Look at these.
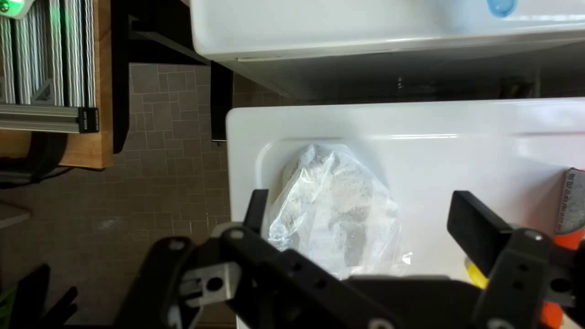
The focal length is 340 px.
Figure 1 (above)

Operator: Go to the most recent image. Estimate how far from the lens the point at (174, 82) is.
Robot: 1306 mm
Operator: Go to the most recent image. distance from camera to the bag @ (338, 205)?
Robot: 395 mm
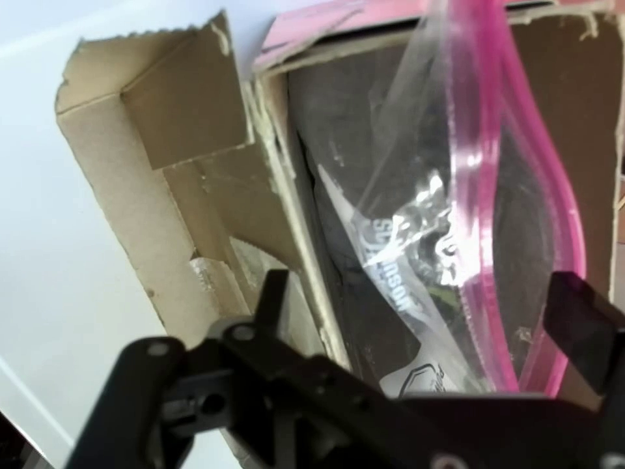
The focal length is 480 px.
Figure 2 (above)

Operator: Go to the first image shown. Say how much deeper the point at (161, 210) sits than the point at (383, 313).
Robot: 1313 mm
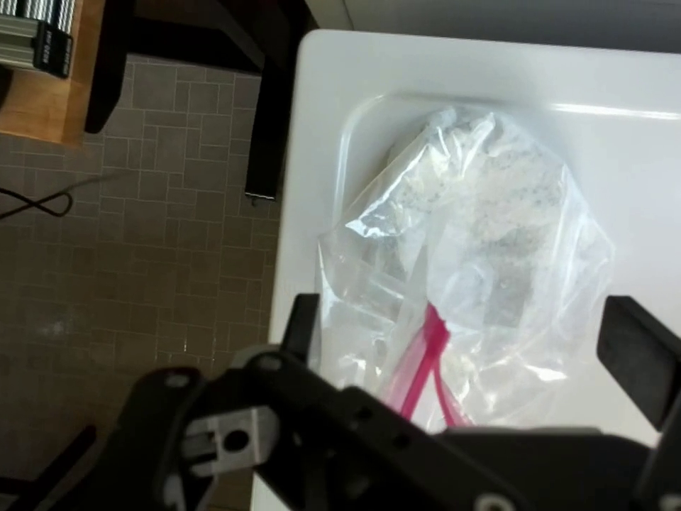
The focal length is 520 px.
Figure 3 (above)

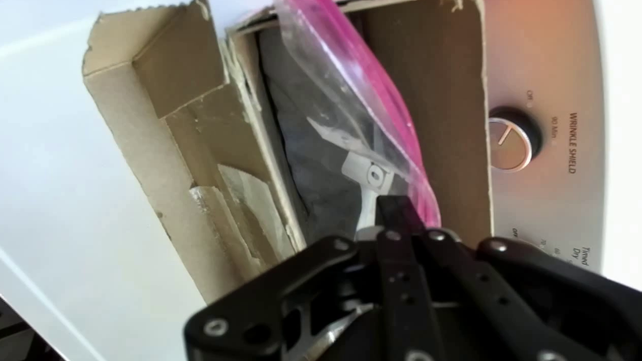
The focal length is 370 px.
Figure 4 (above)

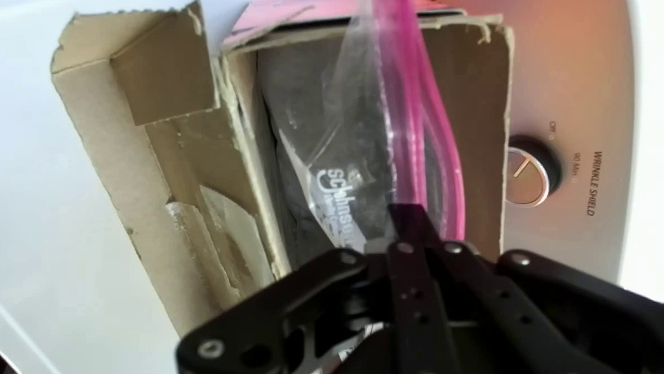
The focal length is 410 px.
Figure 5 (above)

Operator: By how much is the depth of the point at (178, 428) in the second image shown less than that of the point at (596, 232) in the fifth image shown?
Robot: 172 mm
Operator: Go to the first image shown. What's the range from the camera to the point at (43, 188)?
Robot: 1441 mm
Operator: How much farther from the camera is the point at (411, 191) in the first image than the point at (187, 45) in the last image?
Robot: 243 mm
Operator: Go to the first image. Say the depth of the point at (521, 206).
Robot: 374 mm
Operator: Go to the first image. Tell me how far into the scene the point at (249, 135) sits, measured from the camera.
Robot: 393 mm
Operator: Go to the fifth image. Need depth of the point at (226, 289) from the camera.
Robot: 249 mm
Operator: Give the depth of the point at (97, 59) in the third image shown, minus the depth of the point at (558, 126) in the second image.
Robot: 337 mm
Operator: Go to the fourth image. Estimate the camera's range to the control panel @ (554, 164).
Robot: 284 mm
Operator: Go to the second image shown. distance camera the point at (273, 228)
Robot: 162 mm
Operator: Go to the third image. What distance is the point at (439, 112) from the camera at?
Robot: 323 mm
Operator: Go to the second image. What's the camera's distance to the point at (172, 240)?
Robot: 234 mm
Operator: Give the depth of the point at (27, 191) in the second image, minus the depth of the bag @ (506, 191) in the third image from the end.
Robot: 50 mm
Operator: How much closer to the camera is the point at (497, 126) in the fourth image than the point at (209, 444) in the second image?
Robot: 235 mm
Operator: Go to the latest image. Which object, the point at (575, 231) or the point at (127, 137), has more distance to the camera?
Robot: The point at (575, 231)
